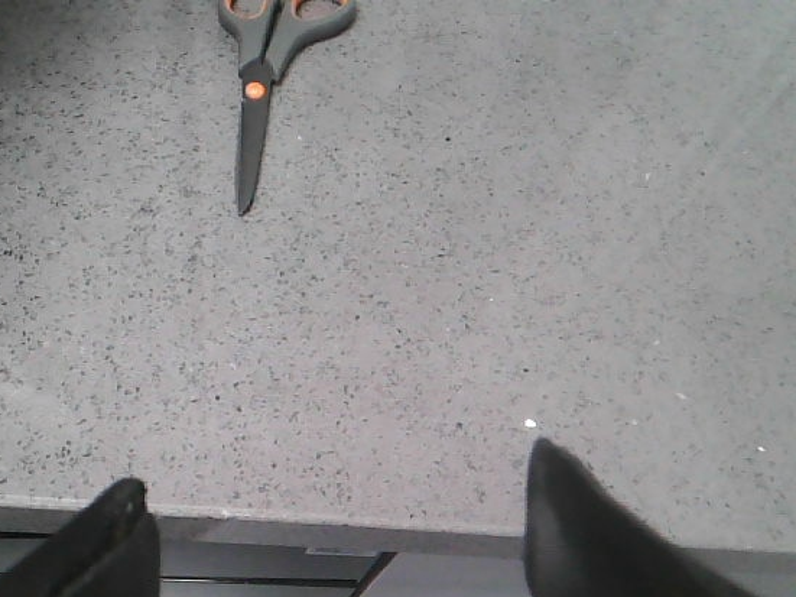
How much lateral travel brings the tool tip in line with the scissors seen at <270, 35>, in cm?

4.1 centimeters to the left

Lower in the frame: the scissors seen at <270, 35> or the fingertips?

the fingertips

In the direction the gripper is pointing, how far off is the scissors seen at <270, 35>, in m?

0.346 meters

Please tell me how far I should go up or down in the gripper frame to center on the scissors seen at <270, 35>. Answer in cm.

8.5 centimeters up

